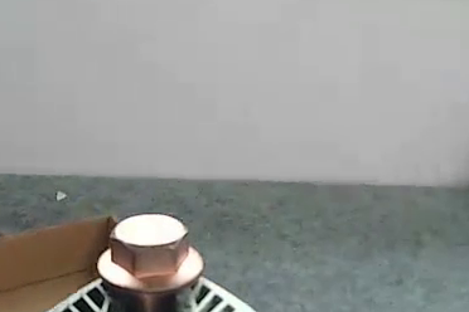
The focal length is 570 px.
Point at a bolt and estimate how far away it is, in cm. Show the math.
Location: (148, 259)
Edges: (110, 250), (187, 242)
Apparent size = √((187 - 110)² + (250 - 242)²) = 77 px
Real size ≈ 1.7 cm
Distance = focal length · real size / apparent size = 570 · 1.7 / 77 = 12.6 cm
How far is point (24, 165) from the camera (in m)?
0.518
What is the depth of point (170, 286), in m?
0.115
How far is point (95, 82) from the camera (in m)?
0.485
